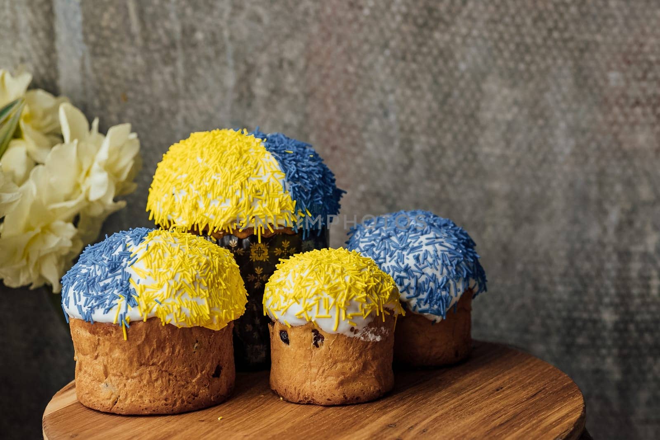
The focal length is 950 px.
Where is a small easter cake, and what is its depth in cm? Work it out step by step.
Pixel: (247, 208)
Opposite edges: (220, 129), (267, 367)
Size in the image = sqrt((267 - 220)^2 + (367 - 129)^2) = 243 px
Real size: about 12.9 cm
Depth = focal length * real size / size in the image = 950 * 12.9 / 243 = 50.4 cm
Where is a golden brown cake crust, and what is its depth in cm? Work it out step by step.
Pixel: (151, 367)
Opposite edges: (76, 364), (234, 369)
Size in the image = sqrt((234 - 76)^2 + (369 - 364)^2) = 158 px
Real size: about 7.8 cm
Depth = focal length * real size / size in the image = 950 * 7.8 / 158 = 46.9 cm
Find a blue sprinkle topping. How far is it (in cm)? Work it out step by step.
Pixel: (426, 256)
Opposite edges: (359, 224), (486, 290)
Size in the image = sqrt((486 - 359)^2 + (290 - 224)^2) = 143 px
Real size: about 7.8 cm
Depth = focal length * real size / size in the image = 950 * 7.8 / 143 = 51.8 cm
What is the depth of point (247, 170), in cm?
49.8
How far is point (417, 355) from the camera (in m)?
0.526
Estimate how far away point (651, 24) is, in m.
0.623
